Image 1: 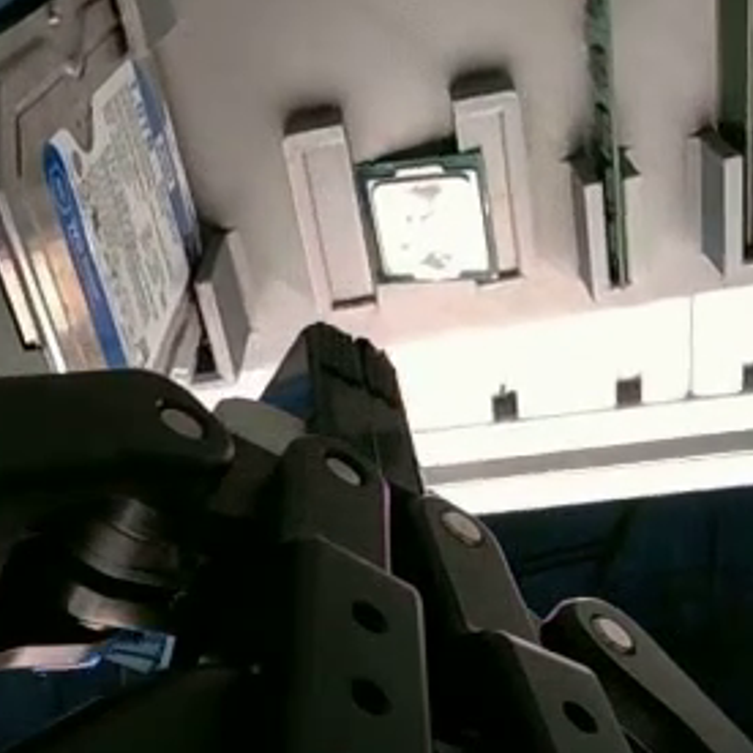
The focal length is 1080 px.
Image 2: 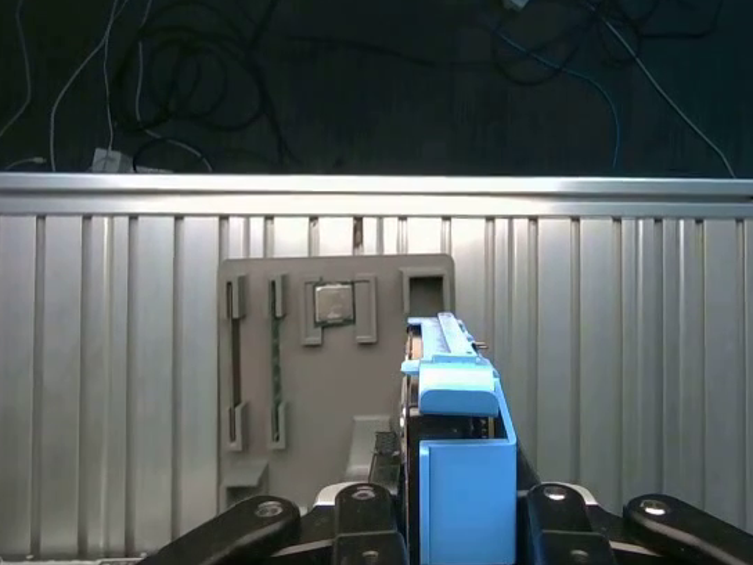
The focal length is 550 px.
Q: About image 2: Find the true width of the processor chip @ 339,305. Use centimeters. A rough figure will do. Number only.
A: 3
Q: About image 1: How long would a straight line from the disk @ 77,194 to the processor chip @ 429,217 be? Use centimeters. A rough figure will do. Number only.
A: 13
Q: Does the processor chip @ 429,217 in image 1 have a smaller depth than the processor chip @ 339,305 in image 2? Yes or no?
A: Yes.
